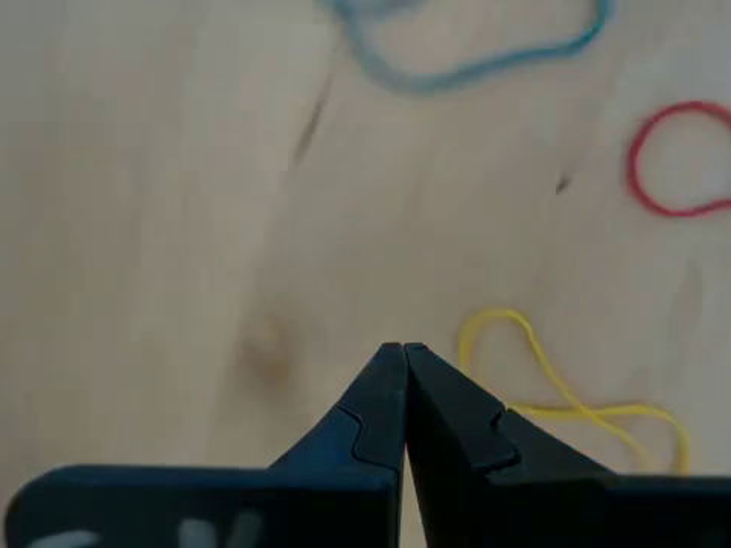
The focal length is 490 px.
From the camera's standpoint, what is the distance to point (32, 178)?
0.591 ft

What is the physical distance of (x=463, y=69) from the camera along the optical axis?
168 millimetres

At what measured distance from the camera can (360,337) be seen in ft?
0.60

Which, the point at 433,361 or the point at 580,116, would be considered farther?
the point at 580,116

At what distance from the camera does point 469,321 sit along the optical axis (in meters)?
0.18

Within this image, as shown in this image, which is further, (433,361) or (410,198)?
(410,198)

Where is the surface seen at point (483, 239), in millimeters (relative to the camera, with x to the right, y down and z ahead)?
(41, -12, 176)

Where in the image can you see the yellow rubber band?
(580,410)

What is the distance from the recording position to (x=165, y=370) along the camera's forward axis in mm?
189

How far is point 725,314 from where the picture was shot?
0.577ft

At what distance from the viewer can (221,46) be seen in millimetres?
170

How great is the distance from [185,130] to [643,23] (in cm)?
15.8

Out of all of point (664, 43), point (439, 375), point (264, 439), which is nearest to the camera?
point (439, 375)

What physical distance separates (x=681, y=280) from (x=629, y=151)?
0.05 m

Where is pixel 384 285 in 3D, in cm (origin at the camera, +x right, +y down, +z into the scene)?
(0.7, 0.4, 18.0)

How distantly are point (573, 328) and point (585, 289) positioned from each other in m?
0.01

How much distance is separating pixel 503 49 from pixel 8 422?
239 mm

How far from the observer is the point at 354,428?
6.7cm
